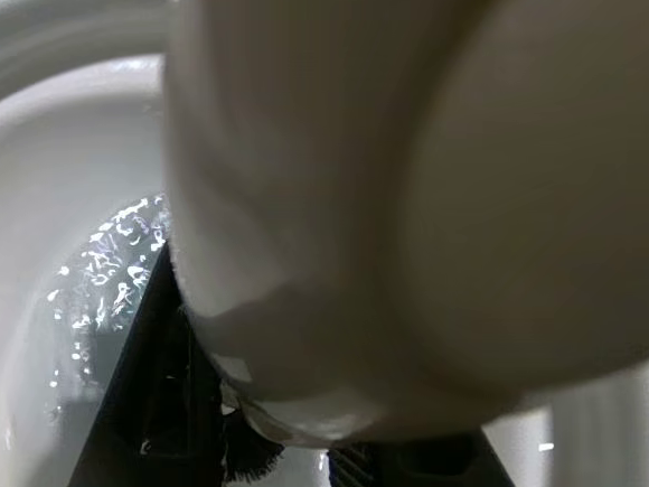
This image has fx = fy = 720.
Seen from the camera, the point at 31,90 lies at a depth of 248 mm.
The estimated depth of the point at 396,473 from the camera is 87 mm.
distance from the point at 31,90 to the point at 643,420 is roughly 228 mm
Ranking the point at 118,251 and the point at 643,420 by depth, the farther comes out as the point at 118,251.
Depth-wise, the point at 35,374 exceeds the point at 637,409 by 84 mm.
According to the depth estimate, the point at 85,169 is 296 mm from the camera.
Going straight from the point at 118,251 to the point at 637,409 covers 231 mm.
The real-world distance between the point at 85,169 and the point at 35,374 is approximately 103 mm.
